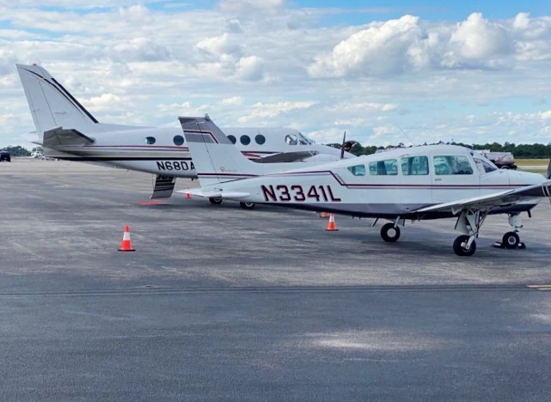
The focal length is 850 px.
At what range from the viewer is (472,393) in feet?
22.9

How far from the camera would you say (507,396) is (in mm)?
6919

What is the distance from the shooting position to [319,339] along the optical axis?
9.00 metres

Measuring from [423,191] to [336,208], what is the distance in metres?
1.84

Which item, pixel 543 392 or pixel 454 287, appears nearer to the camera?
pixel 543 392

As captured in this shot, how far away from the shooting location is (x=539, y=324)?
9.96 meters

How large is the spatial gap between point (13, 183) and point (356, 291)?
40723mm

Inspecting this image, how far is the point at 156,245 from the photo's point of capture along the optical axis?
711 inches

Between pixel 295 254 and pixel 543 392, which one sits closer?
pixel 543 392

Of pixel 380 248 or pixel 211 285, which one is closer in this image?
pixel 211 285

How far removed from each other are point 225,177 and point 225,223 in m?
2.30

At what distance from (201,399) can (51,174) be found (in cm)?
6220

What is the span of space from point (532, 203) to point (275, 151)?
16168 millimetres

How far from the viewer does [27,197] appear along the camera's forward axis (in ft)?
114

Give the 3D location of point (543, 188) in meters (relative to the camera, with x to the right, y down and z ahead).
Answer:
(4.91, -0.23, 15.55)

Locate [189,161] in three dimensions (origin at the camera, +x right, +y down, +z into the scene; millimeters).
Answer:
(-3206, -1458, 31583)

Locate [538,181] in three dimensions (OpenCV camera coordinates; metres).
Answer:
(5.47, -0.40, 17.68)

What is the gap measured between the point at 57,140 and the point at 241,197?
578 inches

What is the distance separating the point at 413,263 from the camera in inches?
610

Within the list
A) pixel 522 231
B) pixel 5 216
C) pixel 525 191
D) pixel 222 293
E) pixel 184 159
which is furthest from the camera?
pixel 184 159

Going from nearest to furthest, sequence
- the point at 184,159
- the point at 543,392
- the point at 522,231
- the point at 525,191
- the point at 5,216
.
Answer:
the point at 543,392, the point at 525,191, the point at 522,231, the point at 5,216, the point at 184,159

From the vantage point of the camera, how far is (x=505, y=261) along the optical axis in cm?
1584

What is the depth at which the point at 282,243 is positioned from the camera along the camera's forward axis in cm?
1868
